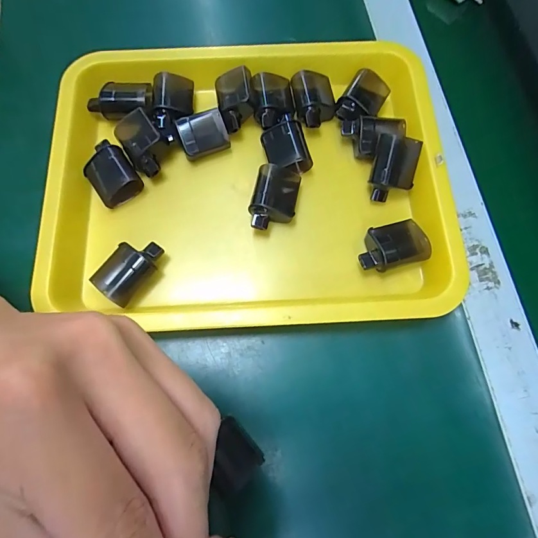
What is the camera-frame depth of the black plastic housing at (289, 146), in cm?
32.8
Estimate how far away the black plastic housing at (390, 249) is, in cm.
30.7
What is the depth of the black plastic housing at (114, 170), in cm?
31.9
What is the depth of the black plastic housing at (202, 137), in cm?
33.4
